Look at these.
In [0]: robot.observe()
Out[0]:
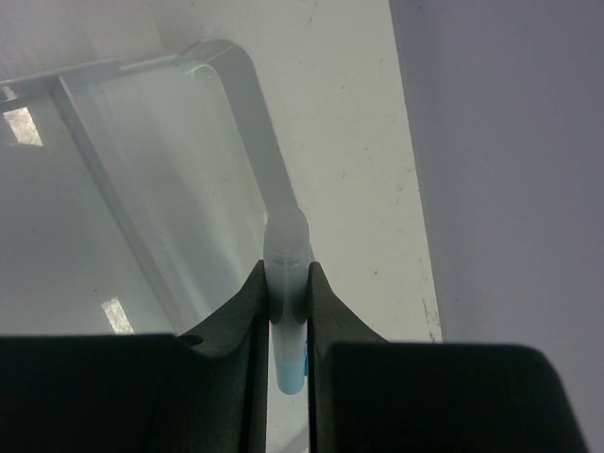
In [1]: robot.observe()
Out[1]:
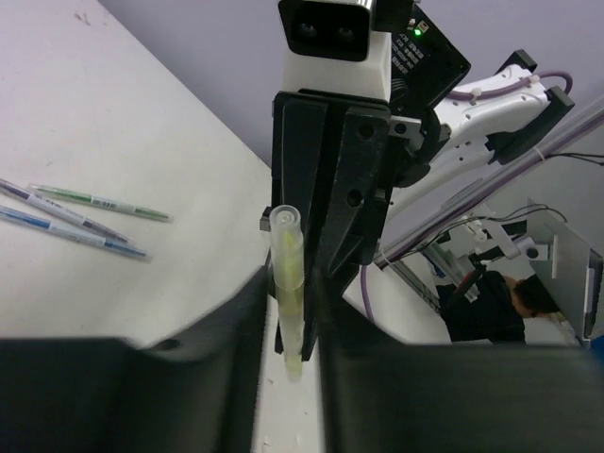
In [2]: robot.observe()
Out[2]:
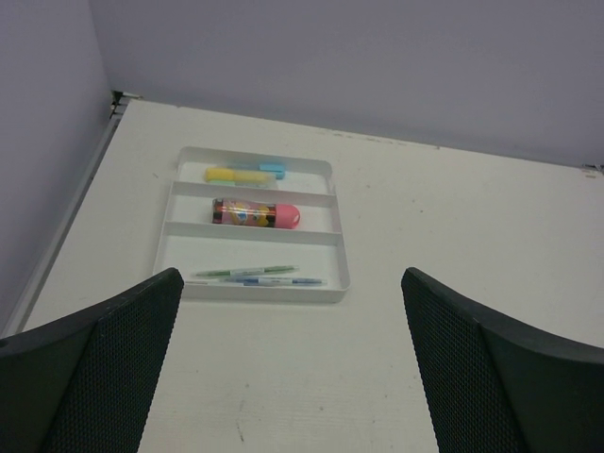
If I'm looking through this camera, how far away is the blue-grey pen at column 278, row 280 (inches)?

About 20.7 inches from the camera.

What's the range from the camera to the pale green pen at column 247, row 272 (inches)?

About 20.7 inches.

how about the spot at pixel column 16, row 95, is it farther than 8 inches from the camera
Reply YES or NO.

YES.

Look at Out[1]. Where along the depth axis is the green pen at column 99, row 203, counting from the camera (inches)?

That's 14.9 inches.

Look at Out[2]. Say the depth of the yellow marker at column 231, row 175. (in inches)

Looks like 24.3 inches.

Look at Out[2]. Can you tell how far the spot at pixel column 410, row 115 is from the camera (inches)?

I'd estimate 31.6 inches.

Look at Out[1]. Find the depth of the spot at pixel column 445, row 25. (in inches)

About 25.8 inches from the camera.

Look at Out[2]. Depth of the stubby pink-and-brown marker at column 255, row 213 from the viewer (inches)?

Around 21.4 inches.

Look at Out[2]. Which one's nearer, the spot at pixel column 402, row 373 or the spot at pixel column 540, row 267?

The spot at pixel column 402, row 373, I think.

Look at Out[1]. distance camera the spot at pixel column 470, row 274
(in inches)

It's roughly 44.4 inches from the lens.

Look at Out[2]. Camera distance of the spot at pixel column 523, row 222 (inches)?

The depth is 28.5 inches.

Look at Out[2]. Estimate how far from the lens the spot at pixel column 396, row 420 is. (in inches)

It's about 17.5 inches away.

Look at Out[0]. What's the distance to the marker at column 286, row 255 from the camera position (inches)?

I'd estimate 4.6 inches.

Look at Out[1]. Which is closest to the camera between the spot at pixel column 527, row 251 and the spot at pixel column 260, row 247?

The spot at pixel column 260, row 247 is in front.

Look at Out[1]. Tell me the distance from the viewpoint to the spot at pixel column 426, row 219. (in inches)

Approximately 33.6 inches.

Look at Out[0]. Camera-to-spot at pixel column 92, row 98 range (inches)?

It's about 6.5 inches away.

